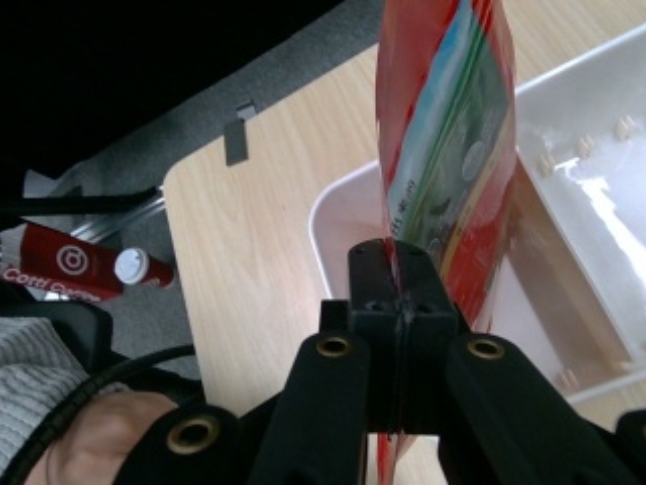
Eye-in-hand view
further back: the surface at (51, 166) or the surface at (586, 382) - The surface at (51, 166)
camera-to-surface at (118, 449) distance - 217 millimetres
the surface at (261, 350) distance from lens - 335 millimetres
